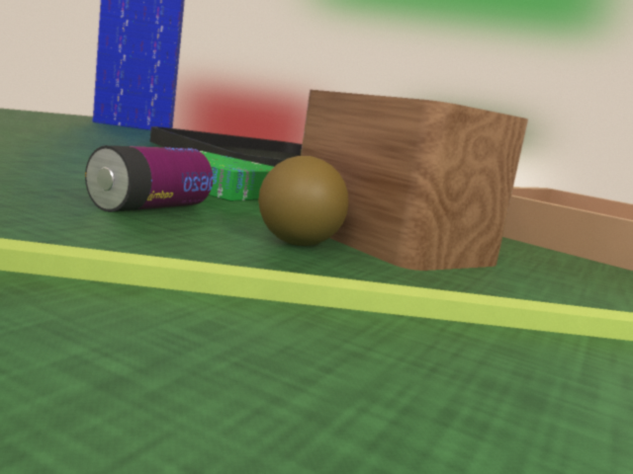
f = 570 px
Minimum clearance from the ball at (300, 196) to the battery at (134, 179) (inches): 2.1 inches
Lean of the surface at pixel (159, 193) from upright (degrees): 18 degrees
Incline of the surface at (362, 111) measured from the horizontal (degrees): 90 degrees
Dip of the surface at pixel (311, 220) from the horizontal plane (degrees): 75 degrees
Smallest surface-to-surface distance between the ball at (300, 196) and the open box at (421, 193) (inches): 0.3 inches
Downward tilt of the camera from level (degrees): 12 degrees
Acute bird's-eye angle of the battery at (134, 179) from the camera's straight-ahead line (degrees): 28 degrees
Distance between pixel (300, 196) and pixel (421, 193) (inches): 2.1 inches
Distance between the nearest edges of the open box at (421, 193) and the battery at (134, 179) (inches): 1.9 inches
